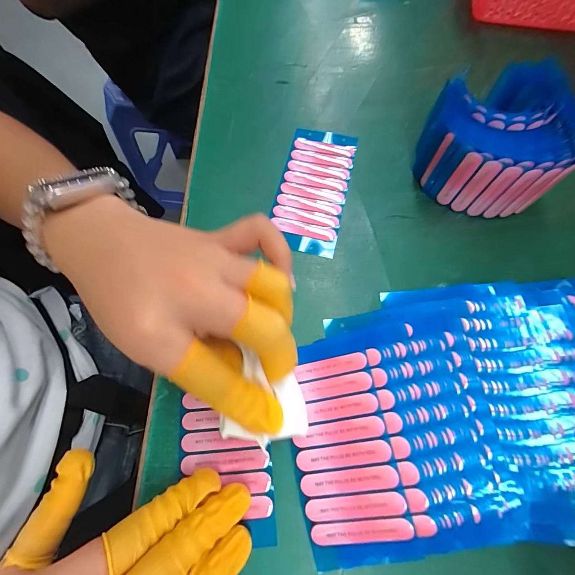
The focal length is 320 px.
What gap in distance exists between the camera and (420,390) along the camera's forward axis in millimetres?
178

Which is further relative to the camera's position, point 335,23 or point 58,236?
point 335,23

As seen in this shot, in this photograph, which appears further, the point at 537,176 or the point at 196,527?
the point at 537,176

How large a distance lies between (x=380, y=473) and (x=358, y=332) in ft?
0.252

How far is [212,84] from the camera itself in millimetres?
294

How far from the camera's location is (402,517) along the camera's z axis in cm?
16.2

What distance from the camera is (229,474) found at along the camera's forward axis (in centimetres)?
18.4

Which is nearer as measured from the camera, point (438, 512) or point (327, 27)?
point (438, 512)

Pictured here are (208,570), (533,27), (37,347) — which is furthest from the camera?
(533,27)

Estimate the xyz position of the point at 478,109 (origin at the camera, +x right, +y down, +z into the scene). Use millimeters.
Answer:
(123, -115, 204)

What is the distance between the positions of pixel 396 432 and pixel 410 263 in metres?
0.118

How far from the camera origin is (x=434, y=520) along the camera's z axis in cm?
15.9

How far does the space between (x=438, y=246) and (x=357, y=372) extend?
4.69 inches

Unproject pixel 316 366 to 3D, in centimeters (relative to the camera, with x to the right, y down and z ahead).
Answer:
(1.7, 4.8, 19.6)

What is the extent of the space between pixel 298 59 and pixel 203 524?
381mm

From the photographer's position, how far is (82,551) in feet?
0.477

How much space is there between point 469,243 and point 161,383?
23.8cm

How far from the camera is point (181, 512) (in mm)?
164

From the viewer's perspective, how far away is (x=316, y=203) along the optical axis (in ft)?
0.817

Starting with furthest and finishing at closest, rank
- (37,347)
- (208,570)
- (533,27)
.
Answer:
(533,27)
(37,347)
(208,570)

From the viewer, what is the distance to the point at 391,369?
0.599 ft

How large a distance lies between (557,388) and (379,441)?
0.106 meters

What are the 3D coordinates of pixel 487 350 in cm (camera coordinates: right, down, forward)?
(11.5, 3.6, 18.9)
